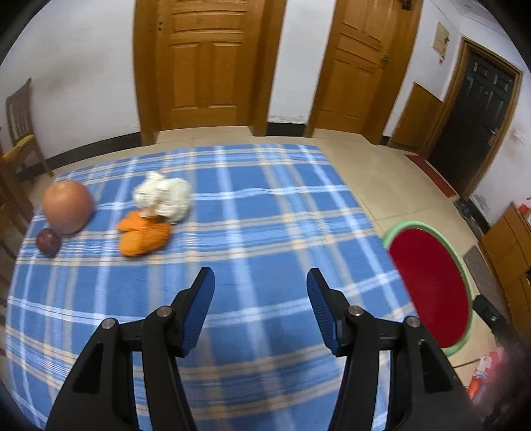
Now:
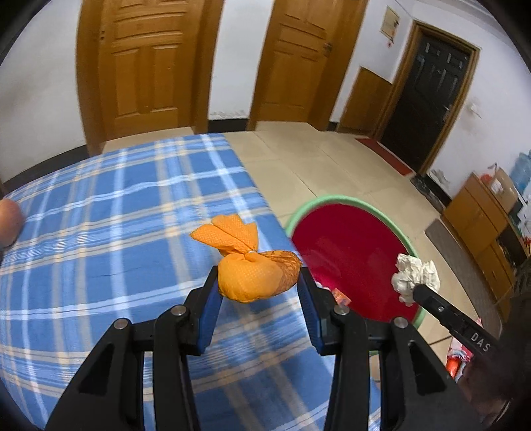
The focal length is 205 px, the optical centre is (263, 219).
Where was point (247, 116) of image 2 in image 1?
[306, 122]
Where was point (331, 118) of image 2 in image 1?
[384, 132]
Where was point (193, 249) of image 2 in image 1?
[322, 264]
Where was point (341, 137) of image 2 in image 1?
[392, 152]
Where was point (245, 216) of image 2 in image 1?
[358, 236]
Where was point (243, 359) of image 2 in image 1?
hidden
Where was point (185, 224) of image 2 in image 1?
[310, 238]
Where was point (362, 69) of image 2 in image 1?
[415, 85]
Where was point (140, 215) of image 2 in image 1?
[261, 223]
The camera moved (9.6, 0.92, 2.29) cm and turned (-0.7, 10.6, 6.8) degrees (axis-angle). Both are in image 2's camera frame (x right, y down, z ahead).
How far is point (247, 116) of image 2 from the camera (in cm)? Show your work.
Match in image 1: (306, 122)
Lens distortion: too large to triangulate
Depth ~ 155.2 cm
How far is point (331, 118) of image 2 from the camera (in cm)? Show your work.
Match in image 1: (384, 132)
Lens distortion: too large to triangulate
Depth ~ 198.8 cm
